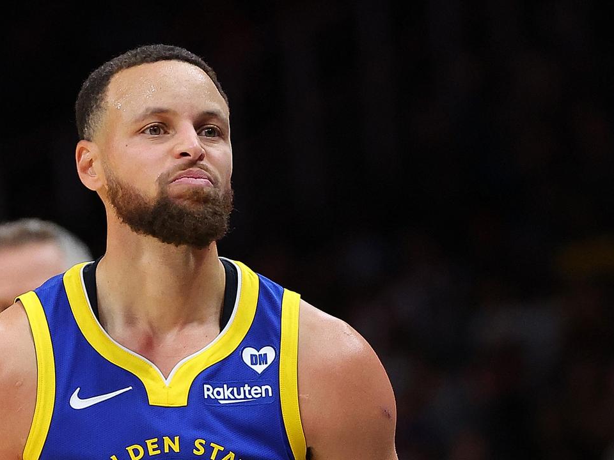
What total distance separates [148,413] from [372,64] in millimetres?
12033

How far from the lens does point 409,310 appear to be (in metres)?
15.5

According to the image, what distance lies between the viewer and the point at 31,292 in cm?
567

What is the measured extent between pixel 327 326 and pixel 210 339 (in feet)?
1.00

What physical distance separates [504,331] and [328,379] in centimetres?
929

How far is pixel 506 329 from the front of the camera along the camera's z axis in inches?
576

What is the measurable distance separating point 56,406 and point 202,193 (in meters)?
0.63

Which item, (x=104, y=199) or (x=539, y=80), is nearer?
(x=104, y=199)

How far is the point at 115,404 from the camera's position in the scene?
17.2 ft

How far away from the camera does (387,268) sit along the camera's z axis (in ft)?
53.8

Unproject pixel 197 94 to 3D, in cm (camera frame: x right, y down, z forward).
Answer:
(-28, -34, 563)

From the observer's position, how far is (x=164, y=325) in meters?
5.61

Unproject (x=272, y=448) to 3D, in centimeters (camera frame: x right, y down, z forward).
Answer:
(-8, 51, 525)

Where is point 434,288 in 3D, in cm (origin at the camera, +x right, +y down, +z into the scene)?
(89, 41, 1551)

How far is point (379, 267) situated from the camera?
54.0 ft

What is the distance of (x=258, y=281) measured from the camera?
5.95 m

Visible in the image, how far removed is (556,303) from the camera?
14524 mm

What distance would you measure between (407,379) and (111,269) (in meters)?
9.06

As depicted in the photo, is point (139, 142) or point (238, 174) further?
point (238, 174)

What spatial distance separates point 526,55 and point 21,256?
9050mm

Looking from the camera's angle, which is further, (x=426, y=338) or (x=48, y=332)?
(x=426, y=338)
